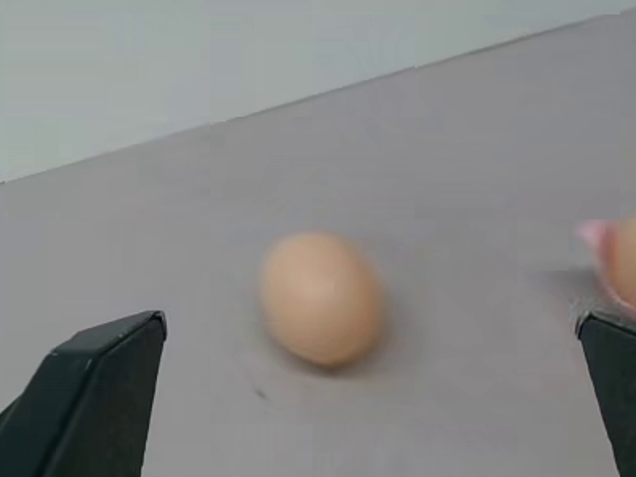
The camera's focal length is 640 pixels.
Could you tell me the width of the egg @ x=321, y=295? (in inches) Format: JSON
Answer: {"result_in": 1.5}
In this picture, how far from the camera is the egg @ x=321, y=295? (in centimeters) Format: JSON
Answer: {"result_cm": 19.7}
